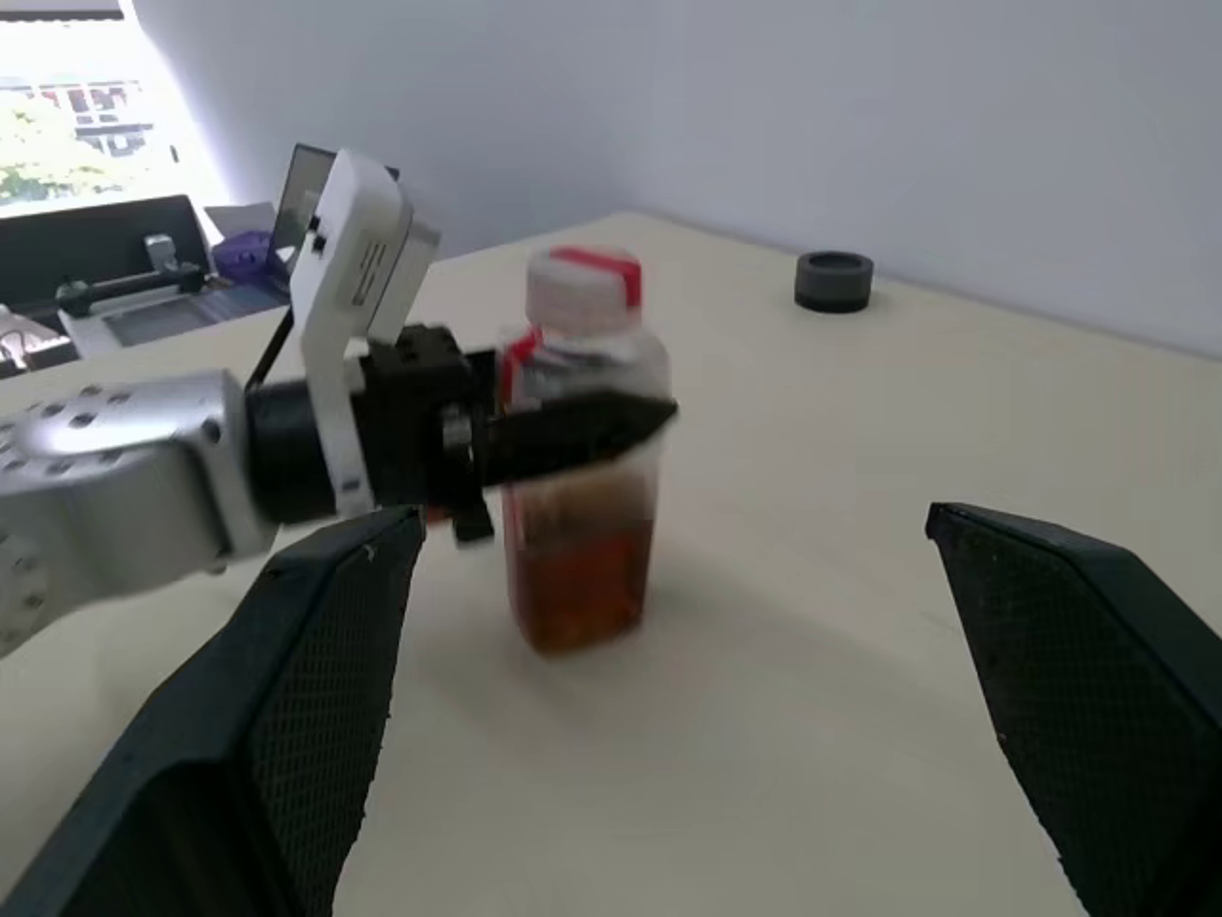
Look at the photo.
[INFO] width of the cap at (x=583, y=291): 4 cm
